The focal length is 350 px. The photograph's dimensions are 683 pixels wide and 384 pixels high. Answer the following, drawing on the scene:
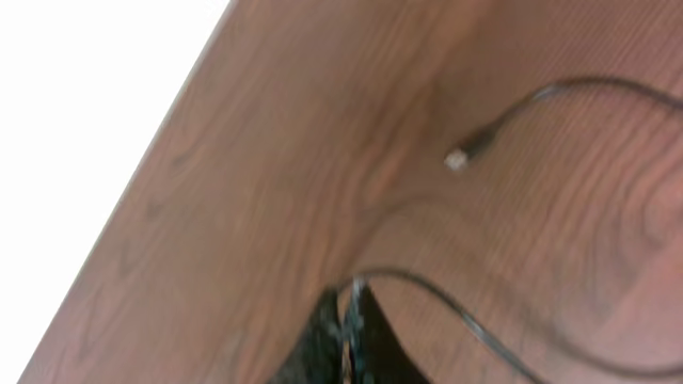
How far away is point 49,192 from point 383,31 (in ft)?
1.487

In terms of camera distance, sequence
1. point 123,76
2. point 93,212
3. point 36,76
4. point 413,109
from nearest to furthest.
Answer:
1. point 413,109
2. point 36,76
3. point 123,76
4. point 93,212

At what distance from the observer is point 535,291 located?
0.801 feet

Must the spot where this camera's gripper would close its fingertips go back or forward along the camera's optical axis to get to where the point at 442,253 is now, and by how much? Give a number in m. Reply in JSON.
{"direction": "forward", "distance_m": 0.185}

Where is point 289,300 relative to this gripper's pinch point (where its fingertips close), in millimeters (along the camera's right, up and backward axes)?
(-48, -73, -245)

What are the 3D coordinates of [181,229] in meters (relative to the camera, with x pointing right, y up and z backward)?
(-0.197, -0.050, -0.435)

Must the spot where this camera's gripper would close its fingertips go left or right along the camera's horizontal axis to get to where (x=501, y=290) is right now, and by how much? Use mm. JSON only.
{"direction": "right", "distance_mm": 120}

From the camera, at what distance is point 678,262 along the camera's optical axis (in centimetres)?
21.2

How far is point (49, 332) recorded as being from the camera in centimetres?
53.5

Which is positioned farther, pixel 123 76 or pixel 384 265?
pixel 123 76

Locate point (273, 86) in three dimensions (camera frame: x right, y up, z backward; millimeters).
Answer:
(-76, 122, -408)

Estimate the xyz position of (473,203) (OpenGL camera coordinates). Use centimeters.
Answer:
(10.8, -1.0, -27.6)

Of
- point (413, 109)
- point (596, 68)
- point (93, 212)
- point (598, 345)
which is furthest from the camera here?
point (93, 212)

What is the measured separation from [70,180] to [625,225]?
0.584m

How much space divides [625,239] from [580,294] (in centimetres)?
4.7

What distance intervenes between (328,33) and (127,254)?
15.66 inches

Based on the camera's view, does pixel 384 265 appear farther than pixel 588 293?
Yes

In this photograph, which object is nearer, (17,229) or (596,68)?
(596,68)

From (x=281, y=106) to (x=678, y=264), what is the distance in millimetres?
360

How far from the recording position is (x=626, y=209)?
0.228 metres

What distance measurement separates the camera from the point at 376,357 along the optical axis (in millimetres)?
61

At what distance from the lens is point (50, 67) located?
14.84 inches

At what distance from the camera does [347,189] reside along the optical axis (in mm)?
333

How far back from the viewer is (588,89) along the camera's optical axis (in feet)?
0.829

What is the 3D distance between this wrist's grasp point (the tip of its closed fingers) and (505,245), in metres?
0.207

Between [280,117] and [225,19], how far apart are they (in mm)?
199

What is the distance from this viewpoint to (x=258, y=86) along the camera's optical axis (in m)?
0.420
